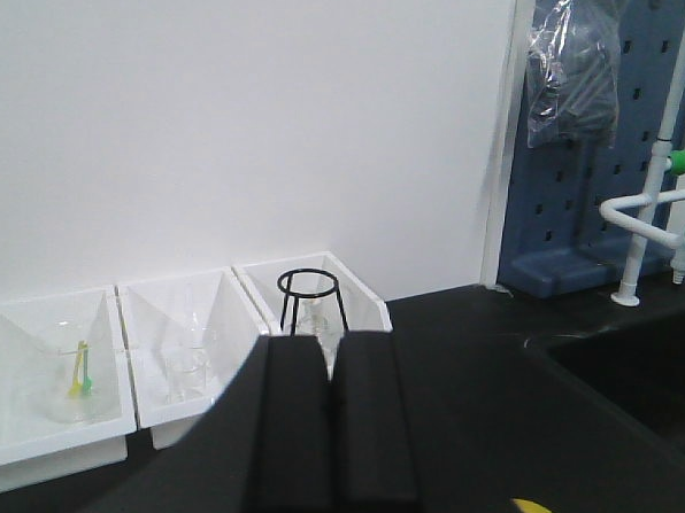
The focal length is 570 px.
1. which one is more distant point (125, 374) or point (302, 130)
point (302, 130)
2. What depth does the camera see point (513, 357) at, in mm? Just the number.
851
3. Tell me how far into the scene point (122, 172) sits, measured from the camera. [mm] Just the number.
722
4. Depth reading at point (684, 62), in mm? Just the number.
841
